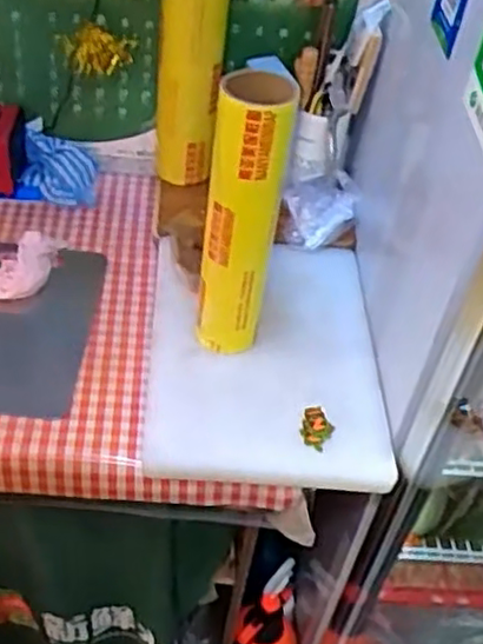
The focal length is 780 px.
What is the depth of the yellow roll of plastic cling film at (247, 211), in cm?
98.1
